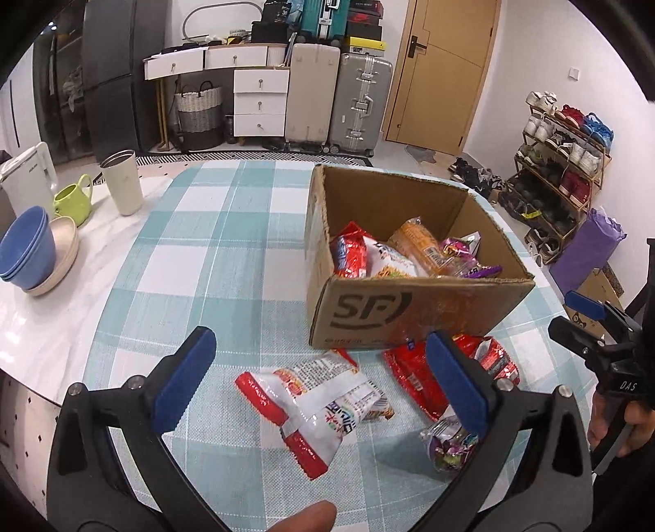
brown cardboard box pixel:
(422, 307)
the spot at pixel (317, 72) distance from lens:
141.3 cm
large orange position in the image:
not in frame
the spot at pixel (142, 91) distance from lens:
136.6 cm
